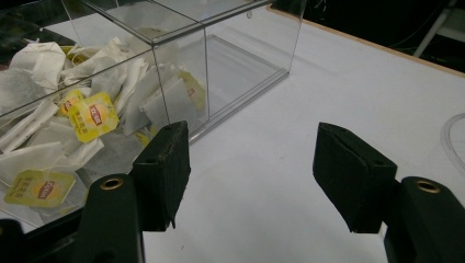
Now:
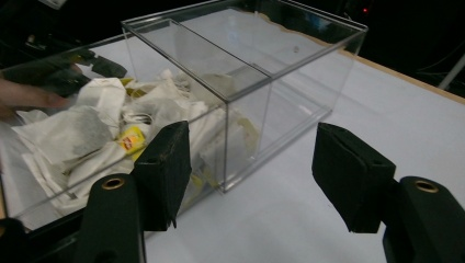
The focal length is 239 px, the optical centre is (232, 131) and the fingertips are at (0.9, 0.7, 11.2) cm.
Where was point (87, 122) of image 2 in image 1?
[18, 83]
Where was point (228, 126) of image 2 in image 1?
[163, 75]
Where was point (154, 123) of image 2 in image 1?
[94, 83]
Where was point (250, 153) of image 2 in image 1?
[200, 112]
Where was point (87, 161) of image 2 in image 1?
[20, 122]
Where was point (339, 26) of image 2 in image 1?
out of view
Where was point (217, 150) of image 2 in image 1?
[159, 105]
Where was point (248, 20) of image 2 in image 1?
out of view
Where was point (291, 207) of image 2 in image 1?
[244, 162]
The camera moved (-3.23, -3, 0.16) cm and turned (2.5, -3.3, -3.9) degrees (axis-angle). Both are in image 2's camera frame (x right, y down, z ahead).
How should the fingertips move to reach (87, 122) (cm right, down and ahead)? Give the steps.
In image 1: (18, 83)
Lens distortion: small
Without the rotation = (18, 83) rotated by (-2.5, 3.3, 3.9) degrees = (46, 83)
Shift in x = 46 - 87 = -41 px
Pixels from centre = 46 - 232 = -186 px
Depth = (focal length · move right - pixels from centre · move ahead) / shift = (239 · (-3.23) - (-186) · 0.16) / (-41) = (-771.97 - (-29.76)) / (-41) = -742.21 / (-41) = 18.1 cm
Right of the camera = (x - centre x) · depth / focal length = (87 - 232) · 18.1 / 239 = -11.0 cm
Down from the camera = (y - centre y) · depth / focal length = (122 - 131) · 18.1 / 239 = -0.7 cm
From the fingertips = (right, down, depth) - fingertips = (-11.0, -0.7, 18.1) - (0.9, 0.7, 11.2) = (-11.9, -1.4, 6.9) cm
If I closed now, would that point be between the fingertips? no
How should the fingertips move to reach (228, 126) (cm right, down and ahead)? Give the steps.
In image 1: (163, 75)
Lens distortion: small
Without the rotation = (163, 75) rotated by (-2.5, 3.3, 3.9) degrees = (182, 83)
Shift in x = 182 - 228 = -46 px
Pixels from centre = 182 - 232 = -50 px
Depth = (focal length · move right - pixels from centre · move ahead) / shift = (239 · (-3.23) - (-50) · 0.16) / (-46) = (-771.97 - (-8)) / (-46) = -763.97 / (-46) = 16.6 cm
Right of the camera = (x - centre x) · depth / focal length = (228 - 232) · 16.6 / 239 = -0.3 cm
Down from the camera = (y - centre y) · depth / focal length = (126 - 131) · 16.6 / 239 = -0.3 cm
From the fingertips = (right, down, depth) - fingertips = (-0.3, -0.3, 16.6) - (0.9, 0.7, 11.2) = (-1.2, -1.0, 5.4) cm
If I closed now, would that point be between the fingertips? no
